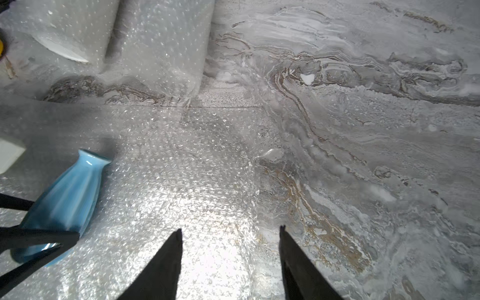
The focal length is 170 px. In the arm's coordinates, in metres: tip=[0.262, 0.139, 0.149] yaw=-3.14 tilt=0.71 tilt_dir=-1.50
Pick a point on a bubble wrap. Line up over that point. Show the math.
Bubble wrap: pixel (165, 26)
Spot straight below the gripper: (239, 213)
Offset right in the picture ≈ -0.086 m
Offset up in the picture ≈ 0.202 m
Picture right, in the arm's axes = (cos(yaw), sin(yaw)) = (cos(-3.14), sin(-3.14)) = (-1.000, -0.002)
Picture up, in the arm's axes = (-sin(yaw), cos(yaw)) = (0.002, -1.000)
Move = offset right * picture right + offset up * picture up = -0.086 * (-1.000, -0.002) + 0.202 * (0.002, -1.000) = (0.086, -0.202) m
Goal = tip + move = (0.262, 0.139) + (0.086, -0.202) = (0.348, -0.063) m
Length of the move = sqrt(0.086^2 + (-0.202)^2) = 0.220 m
Already lined up (within 0.02 m)? 0.220 >= 0.02, so no
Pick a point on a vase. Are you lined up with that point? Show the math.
Vase: pixel (62, 209)
Spot straight below the gripper: (239, 213)
Offset right in the picture ≈ -0.210 m
Offset up in the picture ≈ 0.004 m
Picture right, in the arm's axes = (cos(yaw), sin(yaw)) = (cos(-3.14), sin(-3.14)) = (-1.000, -0.002)
Picture up, in the arm's axes = (-sin(yaw), cos(yaw)) = (0.002, -1.000)
Move = offset right * picture right + offset up * picture up = -0.210 * (-1.000, -0.002) + 0.004 * (0.002, -1.000) = (0.210, -0.004) m
Goal = tip + move = (0.262, 0.139) + (0.210, -0.004) = (0.472, 0.135) m
Length of the move = sqrt(0.210^2 + (-0.004)^2) = 0.210 m
Lined up (within 0.02 m)? 0.210 >= 0.02, so no
